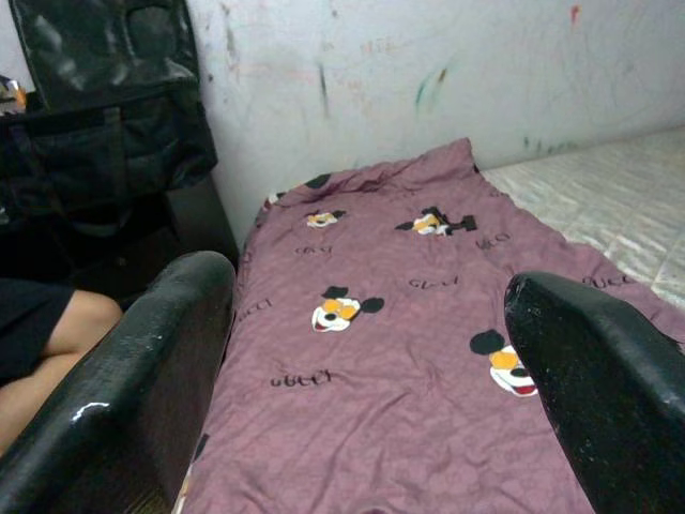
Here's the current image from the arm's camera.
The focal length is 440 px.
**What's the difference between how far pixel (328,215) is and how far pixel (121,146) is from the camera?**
roughly 30.8 cm

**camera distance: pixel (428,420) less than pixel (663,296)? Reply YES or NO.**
YES

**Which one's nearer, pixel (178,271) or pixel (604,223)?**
pixel (178,271)

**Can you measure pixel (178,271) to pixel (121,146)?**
roughly 96.7 cm

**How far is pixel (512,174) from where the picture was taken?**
roughly 130.8 cm

